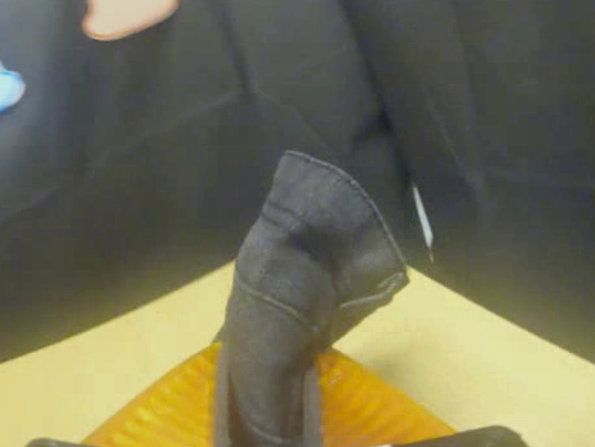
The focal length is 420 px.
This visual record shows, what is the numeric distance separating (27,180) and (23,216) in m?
0.056

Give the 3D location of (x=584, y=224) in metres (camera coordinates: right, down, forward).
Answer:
(0.395, 0.018, 0.473)

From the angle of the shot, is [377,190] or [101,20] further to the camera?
[377,190]

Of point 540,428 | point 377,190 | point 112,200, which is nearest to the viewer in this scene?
point 540,428

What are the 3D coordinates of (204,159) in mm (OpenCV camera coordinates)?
(-126, -97, 546)

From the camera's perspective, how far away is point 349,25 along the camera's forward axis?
0.575m

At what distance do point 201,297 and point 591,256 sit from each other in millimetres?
535

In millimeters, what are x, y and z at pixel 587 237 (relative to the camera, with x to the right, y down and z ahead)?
(405, 38, 476)

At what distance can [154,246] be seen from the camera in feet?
1.793

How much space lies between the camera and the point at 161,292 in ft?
1.856

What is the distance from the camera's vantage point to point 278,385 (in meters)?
0.119

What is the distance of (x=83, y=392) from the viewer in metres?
0.383

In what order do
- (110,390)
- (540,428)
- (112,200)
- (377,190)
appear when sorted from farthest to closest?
(377,190) → (112,200) → (110,390) → (540,428)

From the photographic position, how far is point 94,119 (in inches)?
18.54

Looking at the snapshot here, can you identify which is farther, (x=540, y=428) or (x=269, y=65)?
(x=269, y=65)

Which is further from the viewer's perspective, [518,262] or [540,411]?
[518,262]

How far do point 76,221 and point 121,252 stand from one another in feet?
0.258

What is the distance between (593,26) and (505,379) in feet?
1.359

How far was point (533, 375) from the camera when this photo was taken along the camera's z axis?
0.862 feet

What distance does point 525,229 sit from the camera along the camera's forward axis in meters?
0.567

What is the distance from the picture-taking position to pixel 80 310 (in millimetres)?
526

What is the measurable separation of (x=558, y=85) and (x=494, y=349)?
0.362 metres

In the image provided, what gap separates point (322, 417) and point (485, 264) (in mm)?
657
